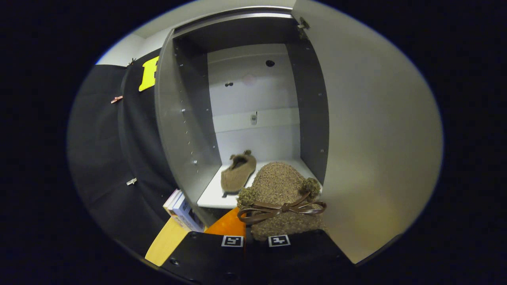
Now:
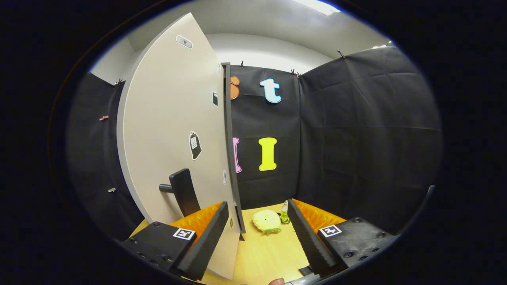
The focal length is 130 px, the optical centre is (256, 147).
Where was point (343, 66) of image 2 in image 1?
out of view
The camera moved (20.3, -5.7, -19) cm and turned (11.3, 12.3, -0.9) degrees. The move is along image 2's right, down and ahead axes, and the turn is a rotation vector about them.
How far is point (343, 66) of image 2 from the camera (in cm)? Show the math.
Same point in image 1: out of view, so can't triangulate
Depth by eye ≈ 62.3 cm
